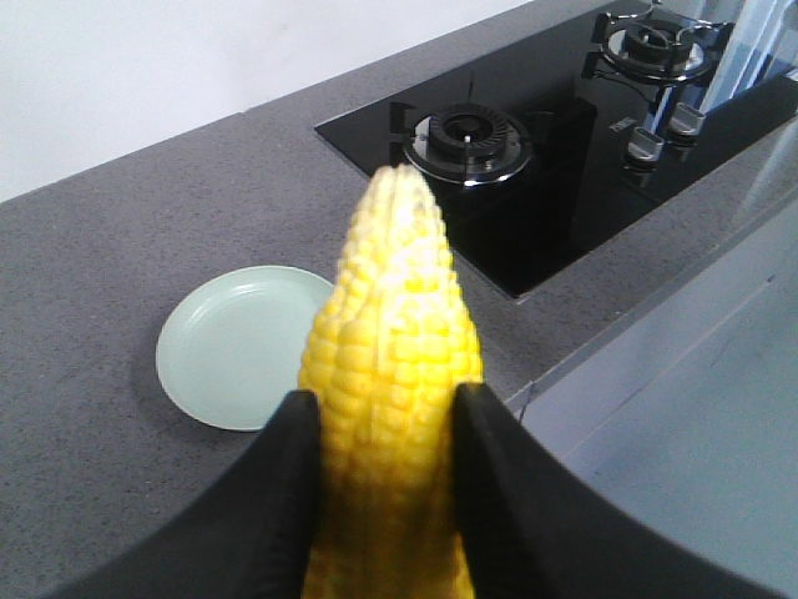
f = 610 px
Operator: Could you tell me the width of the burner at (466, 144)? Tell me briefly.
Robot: Around 0.172 m, I'd say.
